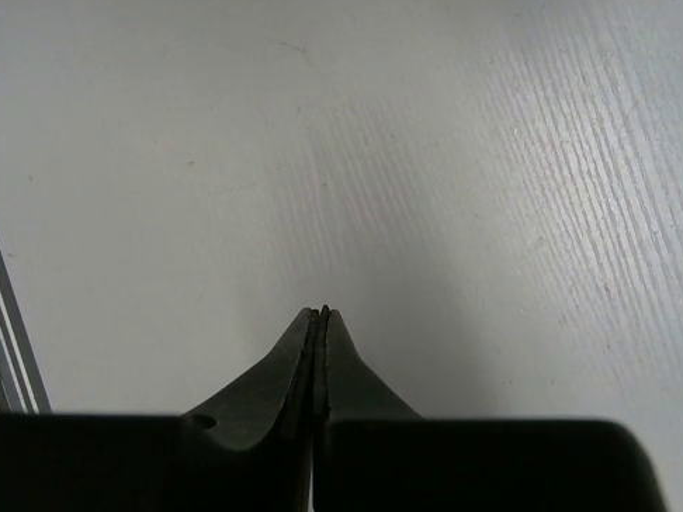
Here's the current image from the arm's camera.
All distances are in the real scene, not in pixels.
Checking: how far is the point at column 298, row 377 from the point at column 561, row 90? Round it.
19 centimetres.
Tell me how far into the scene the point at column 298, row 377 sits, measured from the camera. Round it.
10 centimetres.
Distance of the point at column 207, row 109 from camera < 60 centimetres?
Yes.
